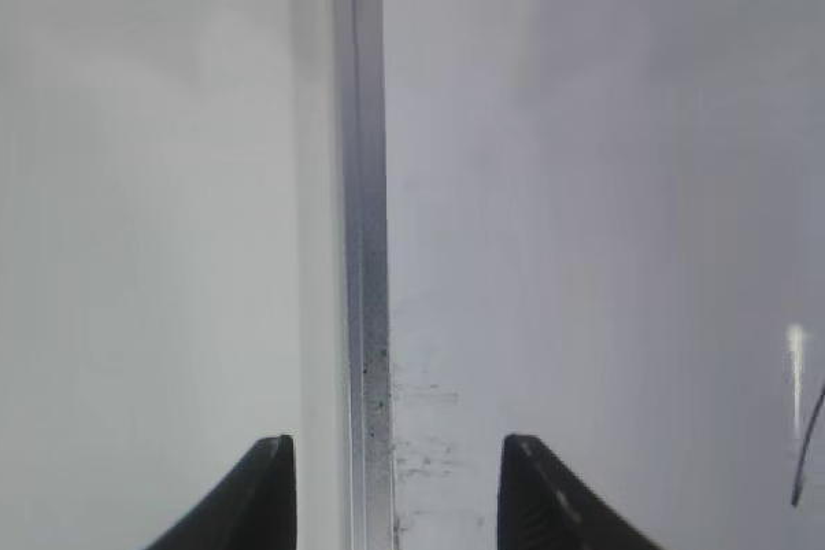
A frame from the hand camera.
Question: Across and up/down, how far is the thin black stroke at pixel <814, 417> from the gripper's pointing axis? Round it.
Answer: 18 centimetres right, then 8 centimetres down.

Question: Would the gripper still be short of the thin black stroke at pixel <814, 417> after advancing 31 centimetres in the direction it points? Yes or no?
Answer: no

